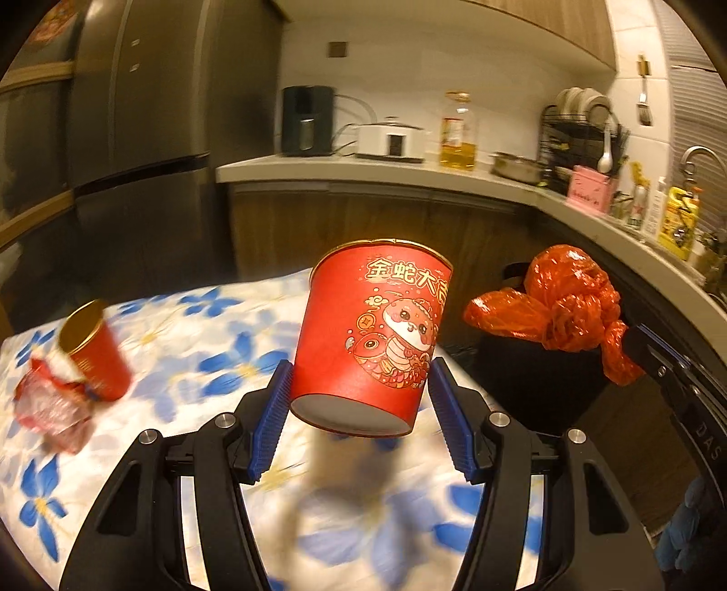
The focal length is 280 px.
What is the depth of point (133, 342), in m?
0.262
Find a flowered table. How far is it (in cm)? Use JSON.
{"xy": [191, 337], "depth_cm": 29.0}
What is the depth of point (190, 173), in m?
0.601
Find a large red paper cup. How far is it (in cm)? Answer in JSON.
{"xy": [370, 337], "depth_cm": 10.2}
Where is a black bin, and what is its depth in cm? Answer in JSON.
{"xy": [536, 387], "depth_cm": 26.5}
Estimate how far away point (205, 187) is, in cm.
66.7
